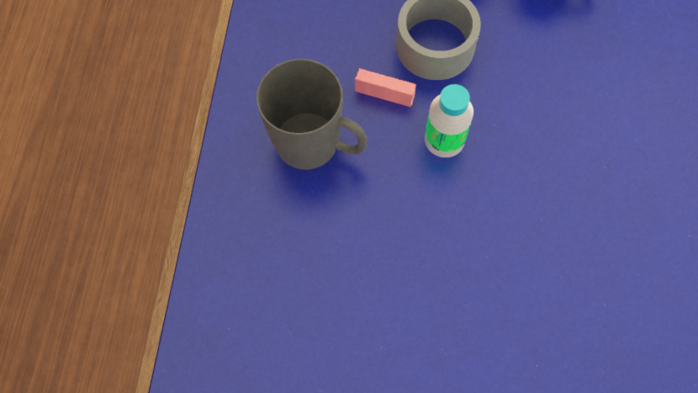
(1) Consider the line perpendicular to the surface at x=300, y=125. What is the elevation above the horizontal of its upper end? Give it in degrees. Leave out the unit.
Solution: 90
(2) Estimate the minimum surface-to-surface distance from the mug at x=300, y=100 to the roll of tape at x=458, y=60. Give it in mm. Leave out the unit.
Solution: 109
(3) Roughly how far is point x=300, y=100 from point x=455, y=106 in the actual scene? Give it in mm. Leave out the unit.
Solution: 182
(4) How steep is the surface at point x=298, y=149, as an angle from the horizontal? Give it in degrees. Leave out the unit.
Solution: 86
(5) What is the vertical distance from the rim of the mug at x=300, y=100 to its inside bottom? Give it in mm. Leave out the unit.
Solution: 101
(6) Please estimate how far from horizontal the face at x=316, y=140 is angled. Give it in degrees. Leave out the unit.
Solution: 87
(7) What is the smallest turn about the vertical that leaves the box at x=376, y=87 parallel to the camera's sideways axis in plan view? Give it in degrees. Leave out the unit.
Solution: 18
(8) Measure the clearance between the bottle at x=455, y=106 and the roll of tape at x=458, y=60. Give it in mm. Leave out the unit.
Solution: 54
